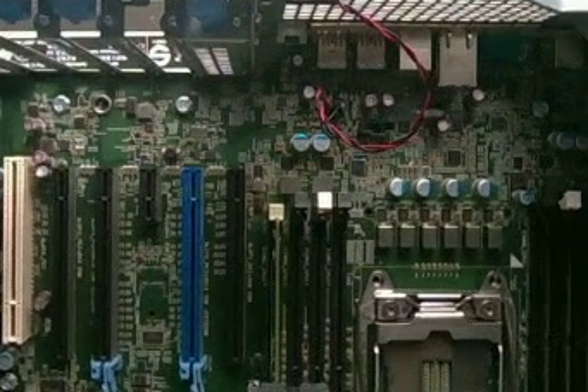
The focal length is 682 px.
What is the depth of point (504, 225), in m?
0.325
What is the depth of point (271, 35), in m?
0.307
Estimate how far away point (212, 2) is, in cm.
20.5
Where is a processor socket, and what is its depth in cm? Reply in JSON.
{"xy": [431, 373], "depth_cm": 32.1}
